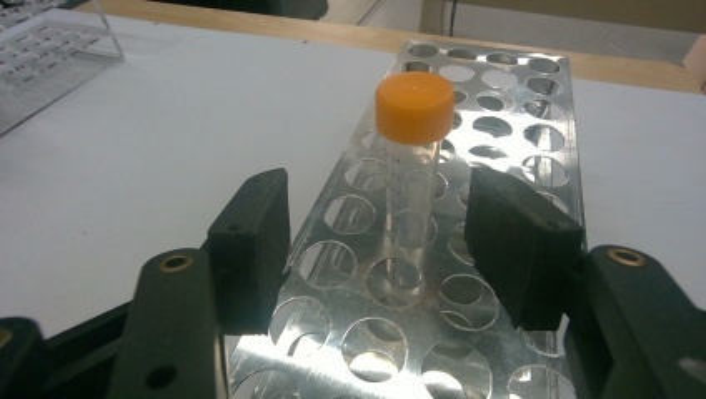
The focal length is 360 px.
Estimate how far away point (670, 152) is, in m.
0.27
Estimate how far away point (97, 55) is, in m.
0.38
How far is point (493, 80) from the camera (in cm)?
20.1
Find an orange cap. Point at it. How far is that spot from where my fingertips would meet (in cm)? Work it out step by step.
Where the fingertips would meet: at (381, 220), depth ≈ 11.2 cm
Orange cap: at (415, 93), depth ≈ 9.4 cm
Ahead = object depth - fingertip depth = 9.4 - 11.2 = -1.8 cm
Right of the fingertips ≈ 0.7 cm
Down from the fingertips ≈ -3.4 cm
Distance = √(ahead² + right² + down²) = √((-1.8)² + 0.7² + (-3.4)²) = 3.9 cm
